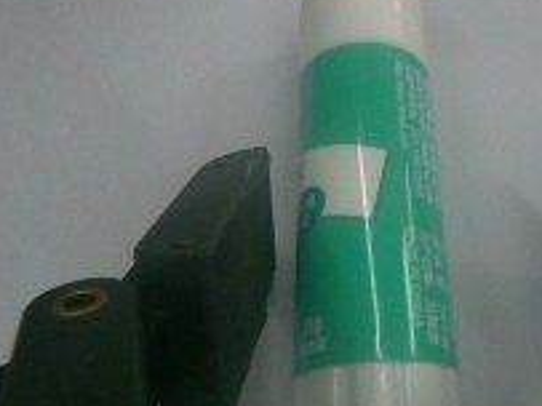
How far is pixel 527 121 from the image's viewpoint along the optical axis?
118 mm

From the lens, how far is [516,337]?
0.097m

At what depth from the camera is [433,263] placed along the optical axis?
85 mm

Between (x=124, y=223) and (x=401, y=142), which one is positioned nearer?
(x=401, y=142)

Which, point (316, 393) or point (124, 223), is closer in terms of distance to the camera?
point (316, 393)

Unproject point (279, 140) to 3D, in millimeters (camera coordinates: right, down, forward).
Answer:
(2, -13, 126)

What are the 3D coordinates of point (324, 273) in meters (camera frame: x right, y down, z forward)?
(0.008, 0.010, 0.084)

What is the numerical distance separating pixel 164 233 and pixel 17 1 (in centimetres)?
11.5

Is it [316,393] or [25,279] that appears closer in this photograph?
[316,393]

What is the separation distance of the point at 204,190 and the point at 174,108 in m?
0.056

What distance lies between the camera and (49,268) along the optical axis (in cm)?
12.0

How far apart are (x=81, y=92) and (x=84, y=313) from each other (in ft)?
0.282

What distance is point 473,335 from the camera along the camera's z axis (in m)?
0.098

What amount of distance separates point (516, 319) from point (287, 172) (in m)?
0.054

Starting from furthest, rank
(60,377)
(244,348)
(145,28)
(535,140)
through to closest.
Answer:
(145,28)
(535,140)
(244,348)
(60,377)

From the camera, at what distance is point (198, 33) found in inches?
5.73

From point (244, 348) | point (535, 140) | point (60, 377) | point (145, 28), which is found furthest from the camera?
point (145, 28)

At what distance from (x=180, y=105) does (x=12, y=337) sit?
5.6 centimetres

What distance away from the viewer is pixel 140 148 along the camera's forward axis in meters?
0.131

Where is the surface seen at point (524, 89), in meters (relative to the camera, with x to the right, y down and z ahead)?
(0.057, -0.026, 0.122)

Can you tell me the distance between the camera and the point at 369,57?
10.0 centimetres

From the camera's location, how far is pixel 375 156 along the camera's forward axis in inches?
3.54
